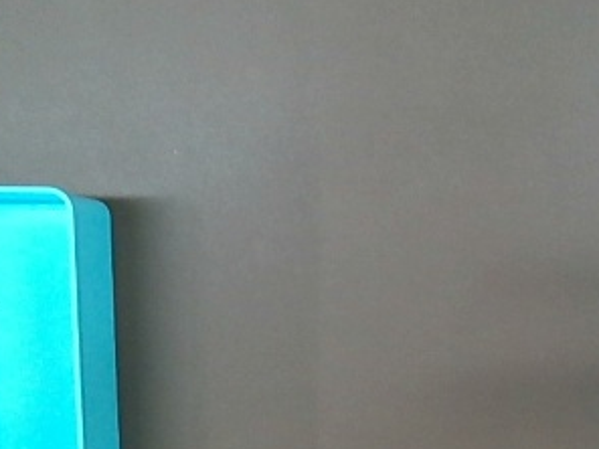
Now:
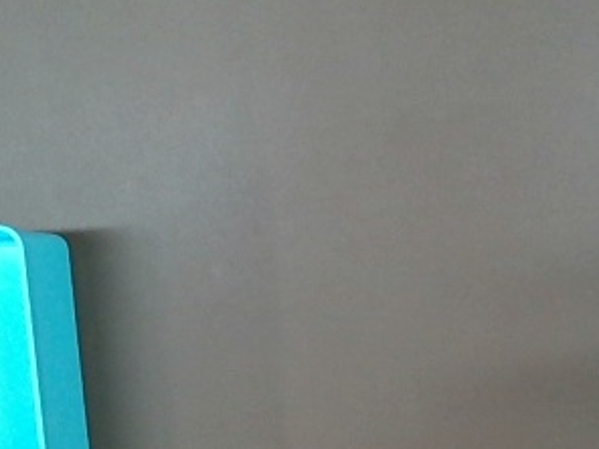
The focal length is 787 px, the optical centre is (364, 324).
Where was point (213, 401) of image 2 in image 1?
[247, 378]
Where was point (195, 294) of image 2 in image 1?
[236, 269]
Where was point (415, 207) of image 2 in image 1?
[464, 195]
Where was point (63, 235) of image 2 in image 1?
[106, 202]
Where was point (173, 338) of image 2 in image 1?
[210, 313]
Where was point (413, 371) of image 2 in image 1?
[451, 360]
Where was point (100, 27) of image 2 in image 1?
out of view
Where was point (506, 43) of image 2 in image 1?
[568, 35]
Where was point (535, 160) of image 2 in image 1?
[588, 156]
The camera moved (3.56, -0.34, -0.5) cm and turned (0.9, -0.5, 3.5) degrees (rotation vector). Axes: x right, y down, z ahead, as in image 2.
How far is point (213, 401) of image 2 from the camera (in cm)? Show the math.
In image 1: (247, 378)
Lens distortion: small
Corrected for the turn = (247, 378) rotated by (-0.9, 0.5, -3.5) degrees = (258, 397)
Disparity in x = 258 - 213 = 45 px
Pixels from centre = 258 - 364 = -106 px
Depth = (focal length · move right - pixels from centre · move ahead) / disparity = (787 · 3.56 - (-106) · (-0.5)) / 45 = (2801.72 - 53) / 45 = 2748.72 / 45 = 61.1 cm
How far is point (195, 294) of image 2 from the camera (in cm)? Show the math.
In image 1: (236, 269)
Lens distortion: small
Corrected for the turn = (236, 269) rotated by (-0.9, 0.5, -3.5) degrees = (240, 289)
Disparity in x = 240 - 195 = 45 px
Pixels from centre = 240 - 364 = -124 px
Depth = (focal length · move right - pixels from centre · move ahead) / disparity = (787 · 3.56 - (-124) · (-0.5)) / 45 = (2801.72 - 62) / 45 = 2739.72 / 45 = 60.9 cm
